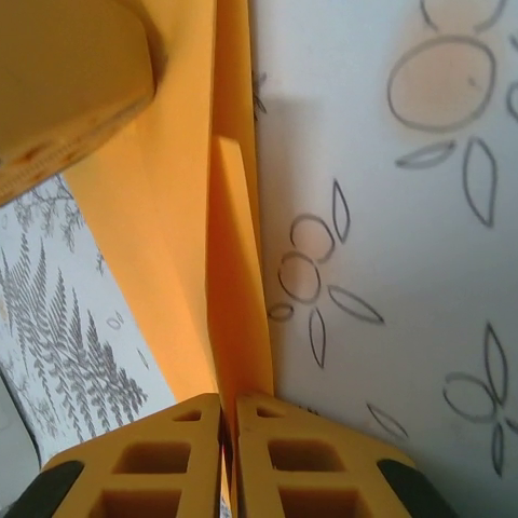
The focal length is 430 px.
Q1. distance gripper fingertips→the paper seen at (413, 128)?
A1. Around 2.7 in

